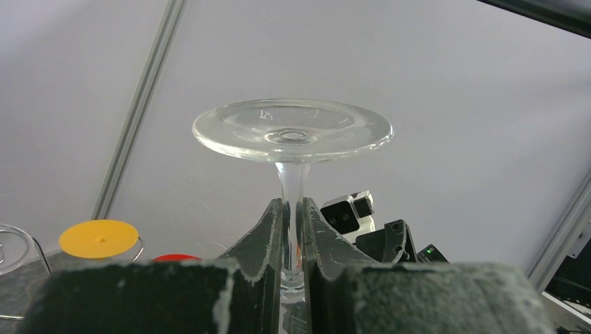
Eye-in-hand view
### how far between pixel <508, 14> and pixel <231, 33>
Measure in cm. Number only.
61.6

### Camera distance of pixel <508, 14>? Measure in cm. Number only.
62.1

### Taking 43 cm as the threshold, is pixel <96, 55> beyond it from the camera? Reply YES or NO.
YES

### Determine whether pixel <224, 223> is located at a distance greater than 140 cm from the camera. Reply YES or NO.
NO

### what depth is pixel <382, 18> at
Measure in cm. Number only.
66.9

